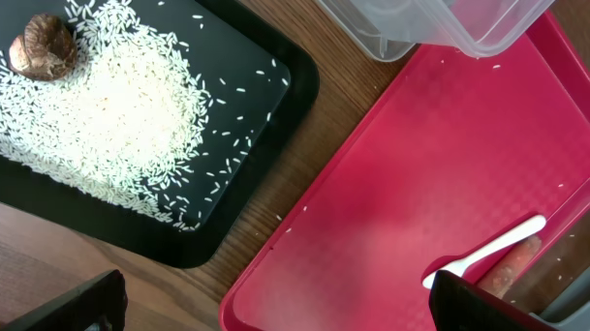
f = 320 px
Q: TCP to the black tray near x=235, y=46, side/vertical/depth components? Report lengths in centimetres.
A: 3.3 cm left, 5.6 cm up, 17.9 cm forward
Q: How far left/right must the TCP travel to sit in line with the white plastic spoon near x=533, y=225? Report lengths in centimetres.
A: 29.1 cm right
Q: Give me the depth of the white plastic spoon. Report lengths in centimetres.
A: ~35.8 cm
